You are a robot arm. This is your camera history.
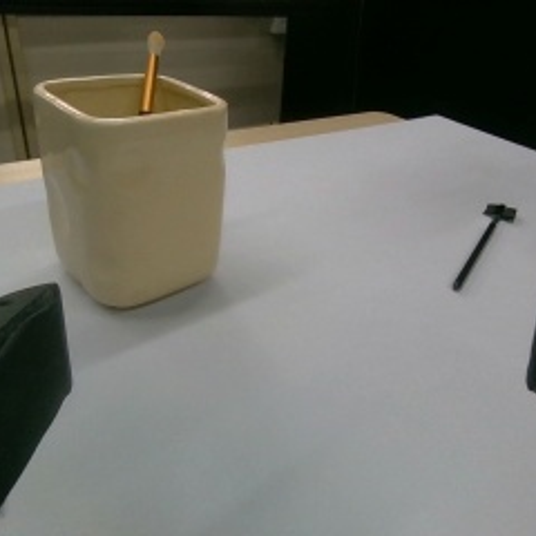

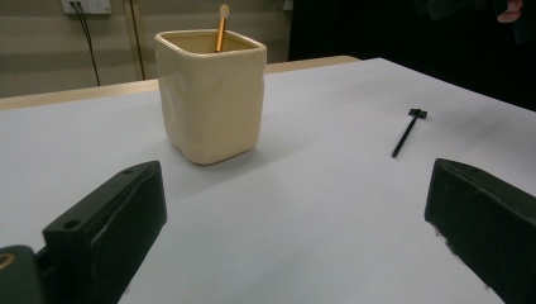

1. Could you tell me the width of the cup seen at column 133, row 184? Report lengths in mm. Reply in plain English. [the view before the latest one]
The cup seen at column 133, row 184: about 96 millimeters.
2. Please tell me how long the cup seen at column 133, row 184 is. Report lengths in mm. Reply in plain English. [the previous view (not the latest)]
136 millimeters, roughly.
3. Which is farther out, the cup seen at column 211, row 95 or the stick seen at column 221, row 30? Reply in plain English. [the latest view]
It would be the stick.
